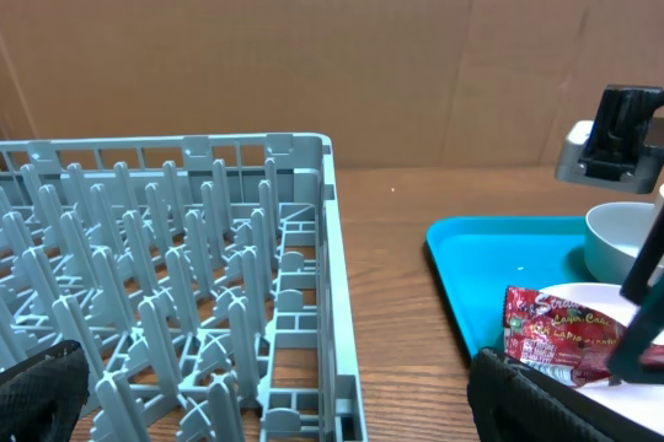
How far apart are the fingertips and the small white bowl at (x=616, y=220)? Use a full sentence.
Measured from the fingertips, the small white bowl at (x=616, y=220) is 43.2 cm away.
Quick one: lateral offset from the jaws to the snack wrapper at (x=562, y=337)? Use a full sentence.
In the left-right direction, the snack wrapper at (x=562, y=337) is displaced from the claw by 17.5 cm right.
how far forward must the claw go to be level with the snack wrapper at (x=562, y=337)
Use a full sentence.
Looking down the gripper's axis, the fingertips are behind the snack wrapper at (x=562, y=337) by 11.9 cm.
